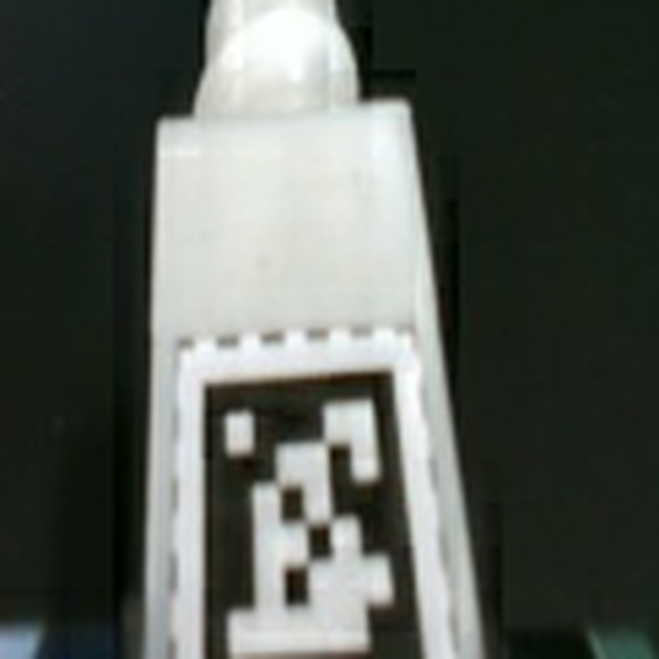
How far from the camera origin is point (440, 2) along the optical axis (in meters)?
0.160

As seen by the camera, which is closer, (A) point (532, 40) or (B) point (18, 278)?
(B) point (18, 278)

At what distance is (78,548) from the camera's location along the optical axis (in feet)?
0.382

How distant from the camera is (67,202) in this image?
14.0 centimetres

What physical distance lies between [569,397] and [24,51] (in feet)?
0.330

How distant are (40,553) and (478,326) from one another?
2.62 inches

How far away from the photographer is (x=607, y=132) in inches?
5.83

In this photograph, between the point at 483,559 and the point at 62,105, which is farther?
the point at 62,105

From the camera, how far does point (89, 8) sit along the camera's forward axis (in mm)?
158

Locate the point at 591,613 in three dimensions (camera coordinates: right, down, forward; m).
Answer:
(0.033, 0.020, 0.115)

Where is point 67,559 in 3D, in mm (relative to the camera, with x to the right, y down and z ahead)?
(-36, 18, 116)

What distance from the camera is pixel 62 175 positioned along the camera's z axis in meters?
0.142

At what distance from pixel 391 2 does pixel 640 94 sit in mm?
44

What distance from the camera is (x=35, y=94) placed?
149mm

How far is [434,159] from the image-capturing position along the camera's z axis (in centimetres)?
14.5

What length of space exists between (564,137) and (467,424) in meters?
0.039

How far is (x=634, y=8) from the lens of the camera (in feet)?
0.523

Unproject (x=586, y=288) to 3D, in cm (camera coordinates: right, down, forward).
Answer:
(3.9, -0.4, 13.5)

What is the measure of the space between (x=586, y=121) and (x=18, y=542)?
0.099 metres

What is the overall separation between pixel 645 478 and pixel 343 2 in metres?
0.071
